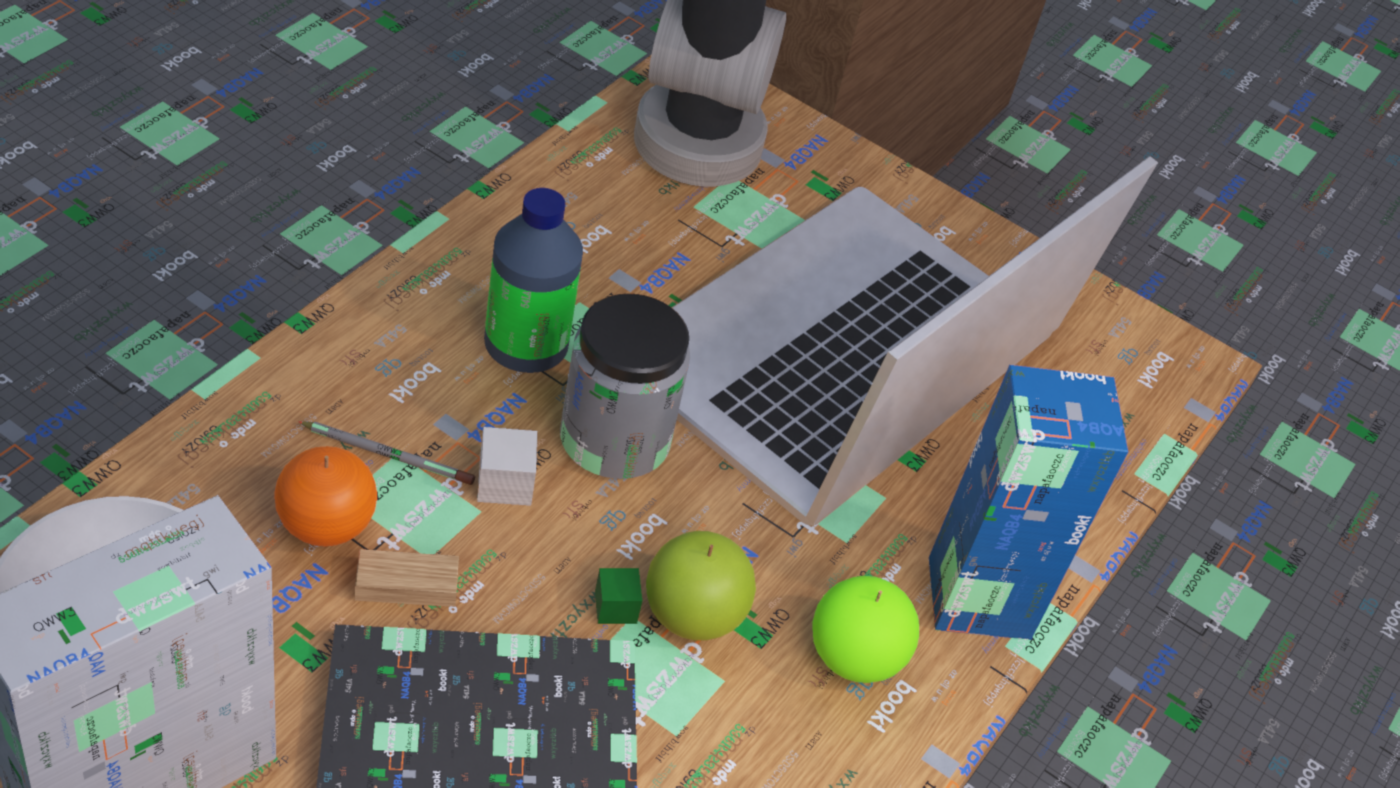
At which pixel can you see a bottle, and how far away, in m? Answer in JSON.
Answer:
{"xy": [533, 285], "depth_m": 1.305}

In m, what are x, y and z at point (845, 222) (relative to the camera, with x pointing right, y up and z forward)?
(0.122, 0.144, 1.527)

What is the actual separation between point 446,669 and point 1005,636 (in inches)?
15.42

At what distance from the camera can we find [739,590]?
119.8 cm

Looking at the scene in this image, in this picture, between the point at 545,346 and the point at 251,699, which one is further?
the point at 545,346

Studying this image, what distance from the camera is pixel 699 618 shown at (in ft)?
3.912

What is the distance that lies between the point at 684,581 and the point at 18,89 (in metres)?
1.769

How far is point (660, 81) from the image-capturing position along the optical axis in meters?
1.496

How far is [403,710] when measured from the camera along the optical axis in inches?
45.17

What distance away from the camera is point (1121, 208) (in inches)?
53.30

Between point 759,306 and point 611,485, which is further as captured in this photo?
point 759,306

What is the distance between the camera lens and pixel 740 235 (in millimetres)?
1513

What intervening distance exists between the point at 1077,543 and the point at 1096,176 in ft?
5.675

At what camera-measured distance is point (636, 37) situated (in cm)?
288.0

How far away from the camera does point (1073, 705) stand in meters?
2.154

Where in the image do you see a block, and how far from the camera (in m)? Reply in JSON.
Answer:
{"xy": [507, 466], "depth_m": 1.261}

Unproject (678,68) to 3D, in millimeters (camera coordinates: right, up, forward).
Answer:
(-17, 263, 1474)

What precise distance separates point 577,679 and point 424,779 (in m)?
0.122

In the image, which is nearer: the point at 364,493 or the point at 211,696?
the point at 211,696
